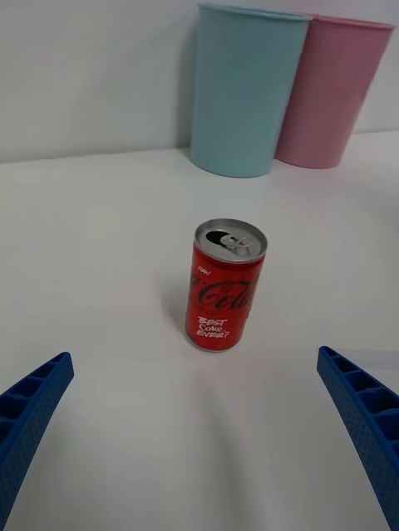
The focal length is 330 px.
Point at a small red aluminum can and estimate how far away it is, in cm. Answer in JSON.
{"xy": [227, 284], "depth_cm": 22.3}
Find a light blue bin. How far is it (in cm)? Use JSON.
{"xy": [244, 87], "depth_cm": 46.7}
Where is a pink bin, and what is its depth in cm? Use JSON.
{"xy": [337, 87], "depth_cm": 52.5}
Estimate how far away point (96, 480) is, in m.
0.188
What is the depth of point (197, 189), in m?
0.515
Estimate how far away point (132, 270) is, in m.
0.347
